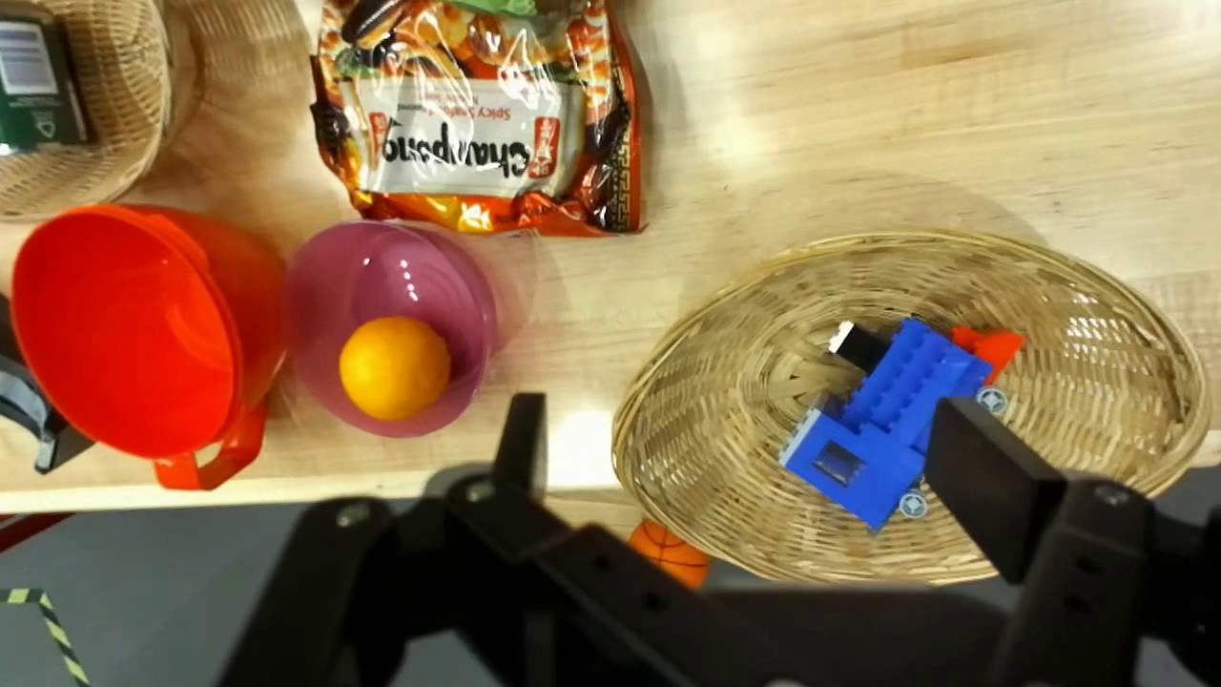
For the purple bowl located at (x=375, y=270), the width is 11.4 centimeters.
Ranking the wicker basket located at (x=1104, y=378) and the purple bowl located at (x=375, y=270) by depth, the farther comes out as the purple bowl.
The 3D distance between the wicker basket located at (x=1104, y=378) and the purple bowl located at (x=375, y=270) comes to 35.6 centimeters.
